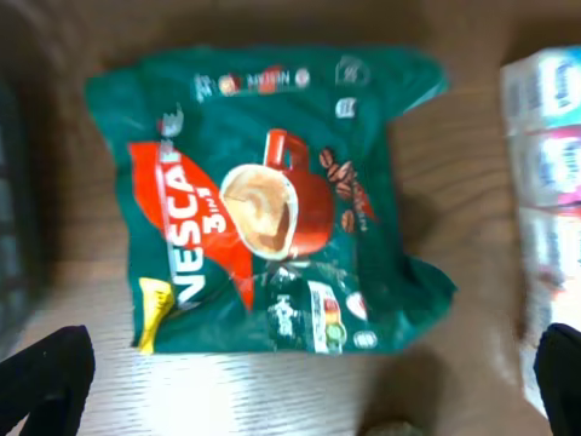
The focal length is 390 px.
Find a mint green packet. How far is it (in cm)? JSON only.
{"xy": [272, 270], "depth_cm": 22.1}
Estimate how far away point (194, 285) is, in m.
0.251
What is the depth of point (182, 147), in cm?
23.6
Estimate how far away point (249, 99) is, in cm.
21.5
